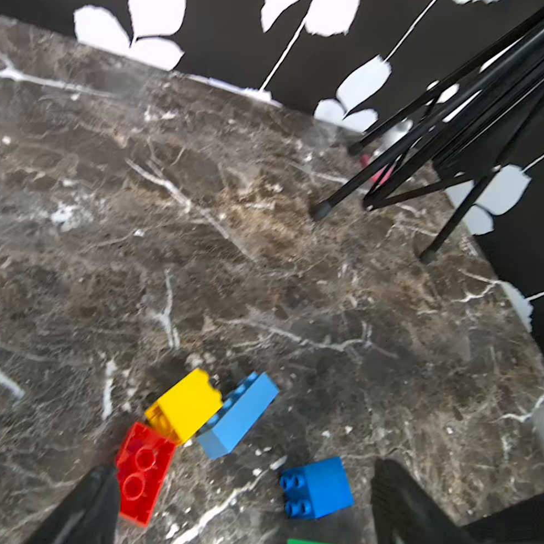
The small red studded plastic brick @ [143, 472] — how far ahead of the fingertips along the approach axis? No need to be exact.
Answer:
4 in.
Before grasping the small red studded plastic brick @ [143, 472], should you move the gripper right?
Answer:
No.
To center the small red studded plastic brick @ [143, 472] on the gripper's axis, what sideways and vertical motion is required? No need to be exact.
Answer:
2 in left, 5 in down.
